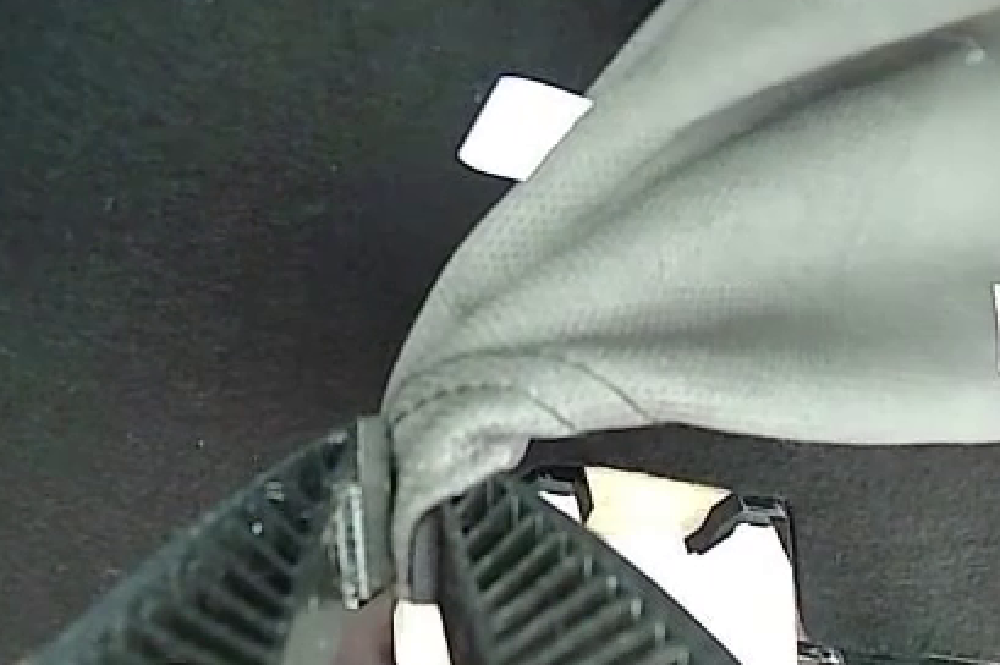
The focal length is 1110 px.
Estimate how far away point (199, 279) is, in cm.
23.2
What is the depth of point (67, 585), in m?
0.277
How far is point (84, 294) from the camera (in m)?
0.232
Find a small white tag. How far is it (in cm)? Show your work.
Position in the image: (526, 118)
Edge pixels: (500, 174), (547, 85)
Span in pixels = sqrt((547 - 500)^2 + (174 - 85)^2) = 101 px
True span: about 2.0 cm
Depth = focal length * true span / span in pixels = 1110 * 2.0 / 101 = 22.0 cm
